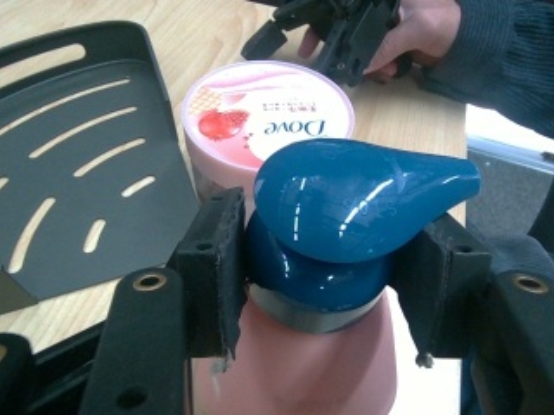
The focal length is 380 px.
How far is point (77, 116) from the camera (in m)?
0.298
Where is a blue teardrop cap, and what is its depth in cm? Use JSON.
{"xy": [350, 194], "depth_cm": 7.7}
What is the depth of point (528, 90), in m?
0.311
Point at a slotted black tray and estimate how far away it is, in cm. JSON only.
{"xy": [16, 194], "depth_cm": 25.0}
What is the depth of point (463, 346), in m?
0.080
